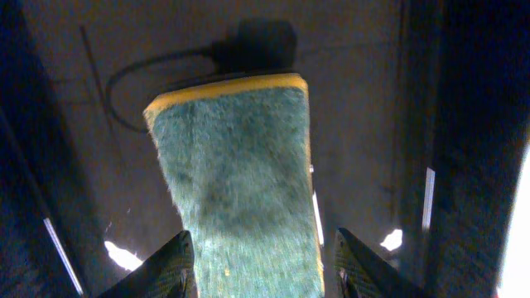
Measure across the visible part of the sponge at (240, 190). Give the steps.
Actual size ~ 5.0 cm
Edge pixels: (171, 196), (311, 184)
Apparent size = sqrt((311 - 171)**2 + (196 - 184)**2) = 141 px
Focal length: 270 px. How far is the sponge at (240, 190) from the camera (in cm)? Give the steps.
Distance = focal length * actual size / apparent size = 270 * 5.0 / 141 = 9.6 cm
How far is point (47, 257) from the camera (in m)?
0.121
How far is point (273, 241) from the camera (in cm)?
10.1
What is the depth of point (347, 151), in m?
0.122
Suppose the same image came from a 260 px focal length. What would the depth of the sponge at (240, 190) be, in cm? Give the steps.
Distance = focal length * actual size / apparent size = 260 * 5.0 / 141 = 9.2 cm
